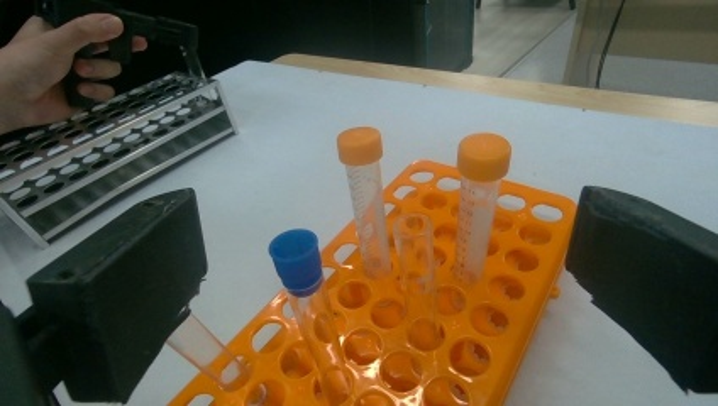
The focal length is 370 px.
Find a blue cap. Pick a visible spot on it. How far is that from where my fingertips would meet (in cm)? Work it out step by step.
Where the fingertips would meet: pixel (387, 224), depth ~ 11.2 cm
Blue cap: pixel (302, 293), depth ~ 12.5 cm
Forward = object depth - fingertip depth = 12.5 - 11.2 = 1.3 cm
Right of the fingertips ~ -2.8 cm
Down from the fingertips ~ 2.4 cm
Distance = sqrt(forward**2 + right**2 + down**2) = sqrt(1.3**2 + (-2.8)**2 + 2.4**2) = 3.9 cm
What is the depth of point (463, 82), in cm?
55.4
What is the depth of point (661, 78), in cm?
172.9
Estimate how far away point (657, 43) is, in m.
1.211
